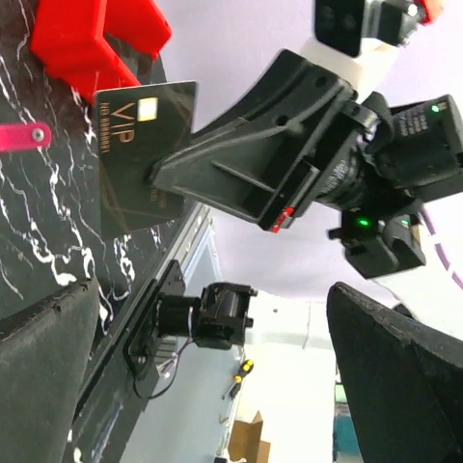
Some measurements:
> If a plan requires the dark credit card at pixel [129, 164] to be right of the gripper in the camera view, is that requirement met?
no
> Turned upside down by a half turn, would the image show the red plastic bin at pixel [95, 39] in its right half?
yes
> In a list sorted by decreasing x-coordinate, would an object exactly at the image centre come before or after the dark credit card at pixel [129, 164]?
before
